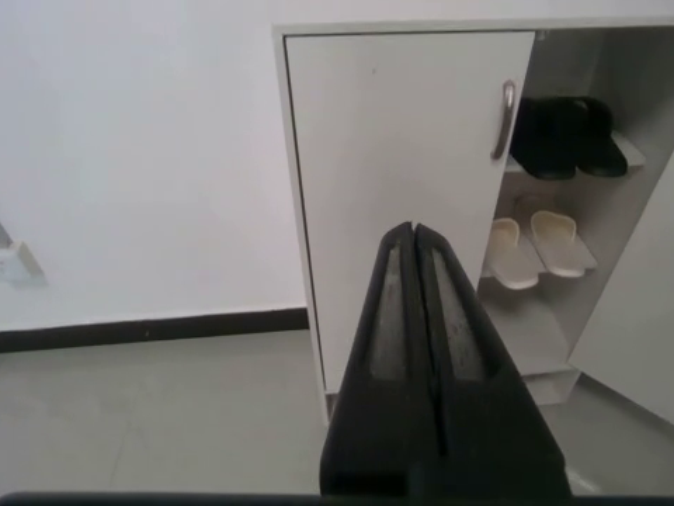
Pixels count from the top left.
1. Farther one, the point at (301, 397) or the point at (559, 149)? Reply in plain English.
The point at (301, 397) is more distant.
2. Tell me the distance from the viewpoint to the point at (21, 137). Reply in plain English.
Close to 733 mm.
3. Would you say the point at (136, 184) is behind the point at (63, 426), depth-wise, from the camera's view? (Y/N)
N
